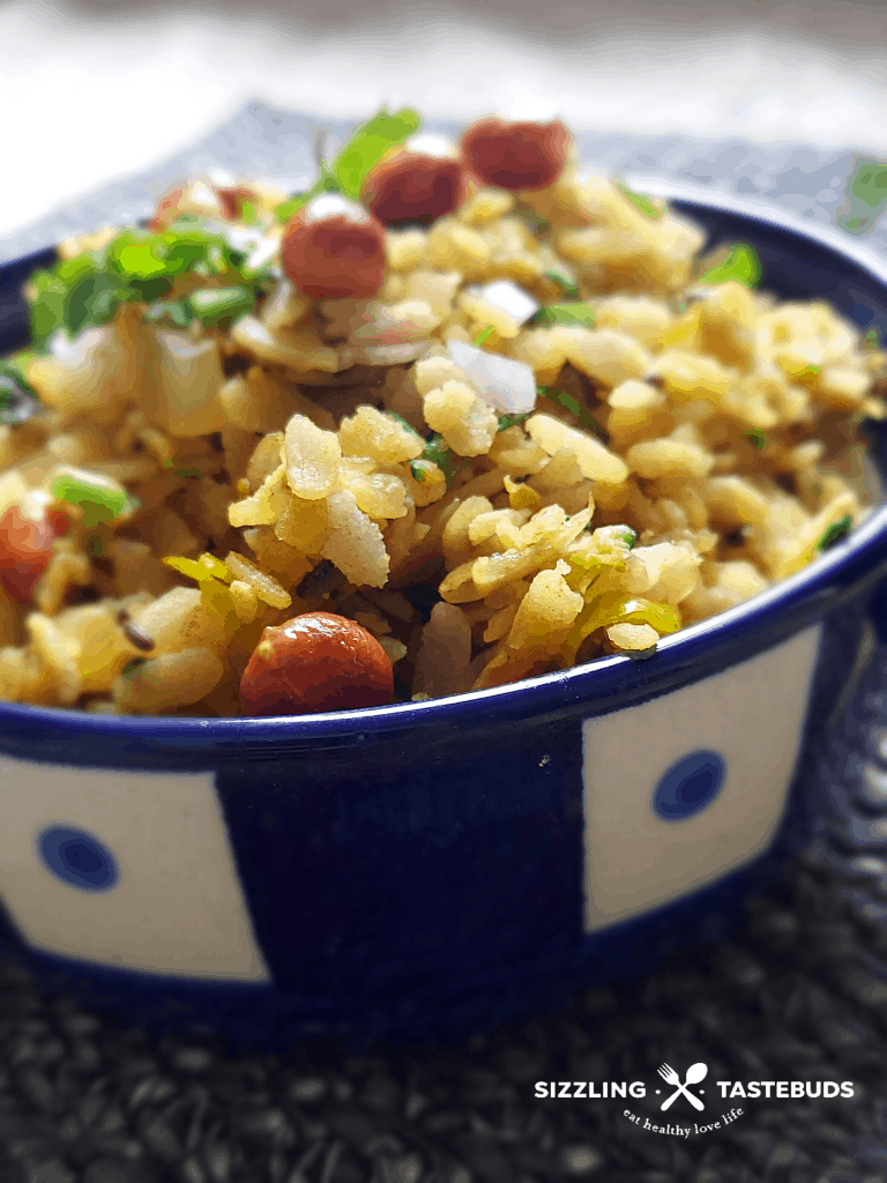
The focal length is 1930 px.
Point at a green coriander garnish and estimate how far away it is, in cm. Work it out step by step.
Location: (142, 282)
Opposite edges: (29, 298), (267, 273)
Size in pixels = √((267 − 29)² + (298 − 273)²) = 239 px
True size ≈ 2.4 cm
Depth = focal length × true size / size in pixels = 1930 × 2.4 / 239 = 19.4 cm
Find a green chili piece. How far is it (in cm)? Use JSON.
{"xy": [91, 499], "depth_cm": 18.2}
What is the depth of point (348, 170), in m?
0.21
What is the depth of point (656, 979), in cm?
19.0
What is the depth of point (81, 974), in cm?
18.3
